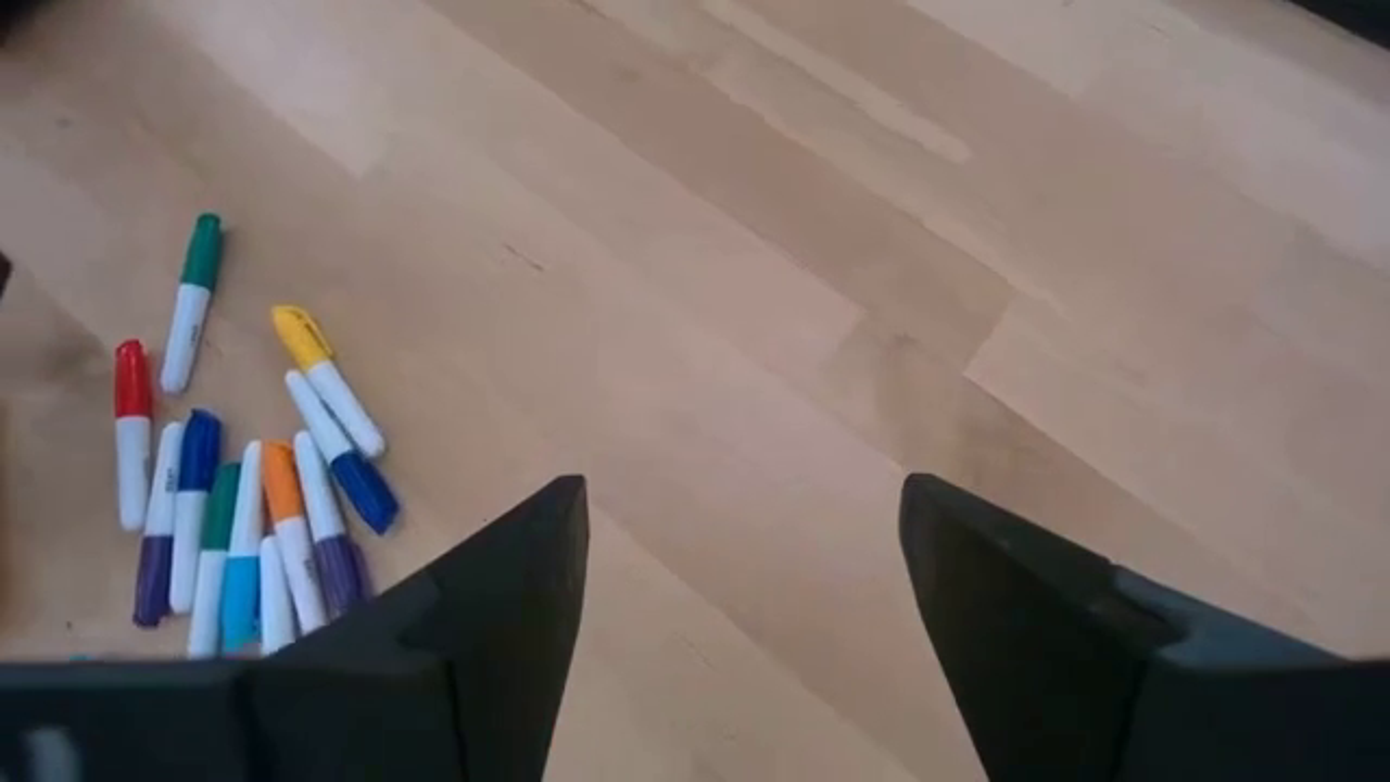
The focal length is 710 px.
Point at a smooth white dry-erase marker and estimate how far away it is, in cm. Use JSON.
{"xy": [205, 246], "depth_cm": 33.5}
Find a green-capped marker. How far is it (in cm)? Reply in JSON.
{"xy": [229, 474], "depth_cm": 30.9}
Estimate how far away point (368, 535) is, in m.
0.304
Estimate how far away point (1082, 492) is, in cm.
28.4
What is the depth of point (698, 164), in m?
0.335
